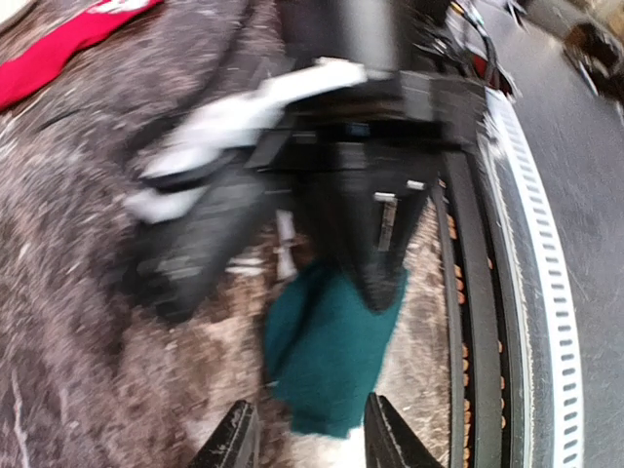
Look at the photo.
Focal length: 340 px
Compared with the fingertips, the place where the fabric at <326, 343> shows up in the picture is higher.
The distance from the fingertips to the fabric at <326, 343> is 5 centimetres.
